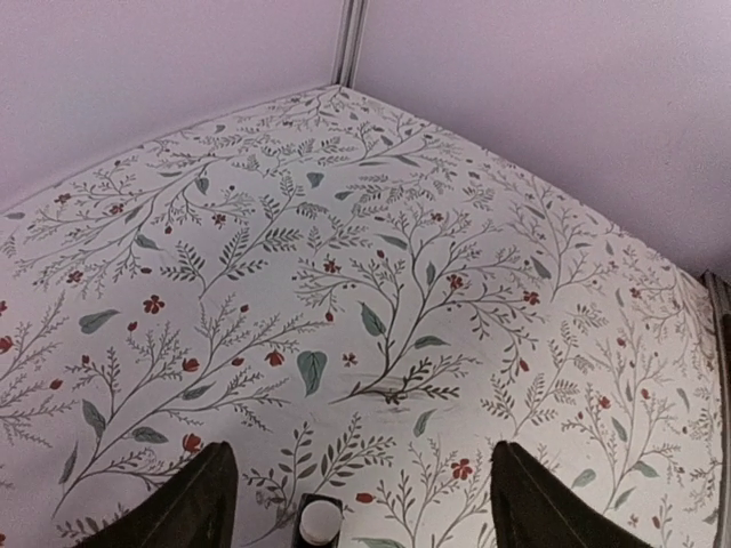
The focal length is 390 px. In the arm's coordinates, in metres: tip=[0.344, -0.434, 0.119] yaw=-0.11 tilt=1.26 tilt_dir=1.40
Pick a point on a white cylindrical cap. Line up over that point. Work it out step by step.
White cylindrical cap: at (321, 520)
Spot straight below the gripper: (338, 505)
Gap right in the image ~ -0.006 m
Gap up in the image ~ -0.007 m
Image right, in the arm's axes = (cos(yaw), sin(yaw)) = (cos(-0.11), sin(-0.11)) = (0.994, -0.110)
Image up, in the arm's axes = (-sin(yaw), cos(yaw)) = (0.110, 0.994)
Move = gap right * image right + gap up * image up = -0.006 * (0.994, -0.110) + (-0.007) * (0.110, 0.994) = (-0.007, -0.006) m
Goal = tip + move = (0.344, -0.434) + (-0.007, -0.006) = (0.337, -0.440) m
Distance to move = sqrt((-0.007)**2 + (-0.006)**2) = 0.009 m
Lined up already (within 0.02 m)? 0.009 < 0.02, so yes
